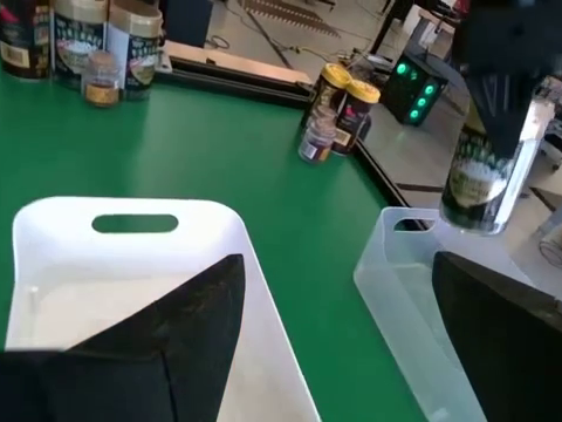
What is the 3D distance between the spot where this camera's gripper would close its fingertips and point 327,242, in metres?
0.323

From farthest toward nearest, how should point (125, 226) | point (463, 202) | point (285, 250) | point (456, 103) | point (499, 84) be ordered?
point (456, 103)
point (285, 250)
point (125, 226)
point (463, 202)
point (499, 84)

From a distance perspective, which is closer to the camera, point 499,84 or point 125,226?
point 499,84

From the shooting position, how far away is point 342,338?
0.335m

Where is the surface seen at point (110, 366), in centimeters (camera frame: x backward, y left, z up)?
(-4.7, 2.1, -1.9)

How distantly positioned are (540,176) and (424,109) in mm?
1318

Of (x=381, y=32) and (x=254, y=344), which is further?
(x=381, y=32)

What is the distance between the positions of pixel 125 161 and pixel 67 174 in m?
0.060

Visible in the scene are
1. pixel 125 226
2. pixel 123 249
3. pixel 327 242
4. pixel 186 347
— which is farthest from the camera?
pixel 327 242

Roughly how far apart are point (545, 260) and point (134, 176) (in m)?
2.694

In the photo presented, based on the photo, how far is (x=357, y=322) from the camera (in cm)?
35.4

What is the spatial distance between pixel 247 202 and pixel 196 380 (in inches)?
14.35

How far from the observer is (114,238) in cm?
27.0

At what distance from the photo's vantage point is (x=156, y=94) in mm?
548

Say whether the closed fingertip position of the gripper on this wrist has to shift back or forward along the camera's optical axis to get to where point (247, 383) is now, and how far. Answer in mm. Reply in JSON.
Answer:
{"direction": "forward", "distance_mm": 154}

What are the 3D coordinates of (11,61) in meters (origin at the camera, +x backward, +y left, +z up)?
(-0.446, 0.309, 0.171)

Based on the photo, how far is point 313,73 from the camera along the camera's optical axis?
3.320 metres

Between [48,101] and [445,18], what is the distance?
364.9cm

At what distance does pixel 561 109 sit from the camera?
11.523ft

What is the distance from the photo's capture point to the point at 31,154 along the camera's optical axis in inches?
14.82

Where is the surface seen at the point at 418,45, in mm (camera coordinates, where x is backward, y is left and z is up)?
(-3496, -1293, 1554)

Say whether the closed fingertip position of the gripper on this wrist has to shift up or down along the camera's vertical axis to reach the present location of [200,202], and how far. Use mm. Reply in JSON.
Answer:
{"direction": "up", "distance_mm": 25}

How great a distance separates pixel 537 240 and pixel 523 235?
0.350ft

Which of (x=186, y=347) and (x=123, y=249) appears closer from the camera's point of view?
(x=186, y=347)

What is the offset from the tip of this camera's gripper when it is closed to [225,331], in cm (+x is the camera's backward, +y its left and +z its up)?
(2.0, 2.8, -1.0)

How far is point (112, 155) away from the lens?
41.6 centimetres

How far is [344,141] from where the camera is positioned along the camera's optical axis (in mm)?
580
